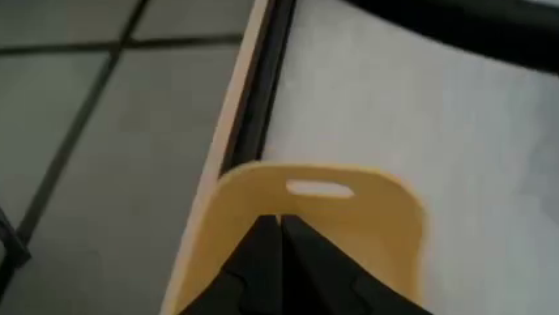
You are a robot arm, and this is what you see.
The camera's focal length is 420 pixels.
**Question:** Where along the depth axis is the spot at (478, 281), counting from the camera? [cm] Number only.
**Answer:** 22.4

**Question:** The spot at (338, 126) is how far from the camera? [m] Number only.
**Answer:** 0.295

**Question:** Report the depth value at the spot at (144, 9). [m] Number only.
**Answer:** 1.944

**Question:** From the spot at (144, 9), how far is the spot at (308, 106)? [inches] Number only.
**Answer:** 74.1

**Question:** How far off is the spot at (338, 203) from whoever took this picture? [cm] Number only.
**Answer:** 22.7

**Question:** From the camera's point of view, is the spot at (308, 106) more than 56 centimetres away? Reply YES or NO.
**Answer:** NO

